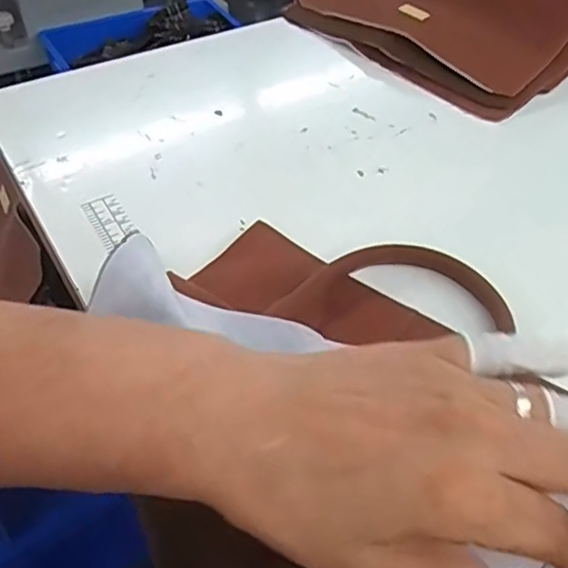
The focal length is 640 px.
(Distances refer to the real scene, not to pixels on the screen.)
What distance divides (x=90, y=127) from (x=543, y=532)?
51.4 cm

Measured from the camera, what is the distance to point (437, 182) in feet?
1.496

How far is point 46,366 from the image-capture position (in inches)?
8.77

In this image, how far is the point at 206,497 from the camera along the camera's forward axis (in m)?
0.208

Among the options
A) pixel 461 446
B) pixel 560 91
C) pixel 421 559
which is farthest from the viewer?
pixel 560 91

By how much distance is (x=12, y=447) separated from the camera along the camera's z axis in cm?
21.6

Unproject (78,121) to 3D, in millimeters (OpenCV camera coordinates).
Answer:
(-186, -148, 577)

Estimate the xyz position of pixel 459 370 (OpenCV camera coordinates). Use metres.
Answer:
(0.064, 0.031, 0.231)

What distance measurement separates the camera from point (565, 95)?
0.526 m

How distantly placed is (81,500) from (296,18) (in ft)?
1.689

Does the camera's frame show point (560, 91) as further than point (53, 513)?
No

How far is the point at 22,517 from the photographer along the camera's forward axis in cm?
62.6

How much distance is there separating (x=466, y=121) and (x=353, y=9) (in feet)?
0.564

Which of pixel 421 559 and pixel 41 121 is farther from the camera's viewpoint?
pixel 41 121

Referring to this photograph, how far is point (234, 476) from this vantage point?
205mm

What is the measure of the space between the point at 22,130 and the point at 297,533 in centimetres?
46.0

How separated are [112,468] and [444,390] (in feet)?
0.371

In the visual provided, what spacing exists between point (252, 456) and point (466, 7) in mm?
505

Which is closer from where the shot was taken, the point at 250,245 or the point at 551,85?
the point at 250,245

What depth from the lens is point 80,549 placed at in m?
0.672

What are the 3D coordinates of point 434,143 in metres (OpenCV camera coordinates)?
(0.118, -0.110, 0.486)

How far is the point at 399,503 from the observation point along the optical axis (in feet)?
0.653

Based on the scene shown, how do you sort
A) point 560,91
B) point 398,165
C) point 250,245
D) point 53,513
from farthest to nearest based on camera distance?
point 53,513
point 560,91
point 398,165
point 250,245
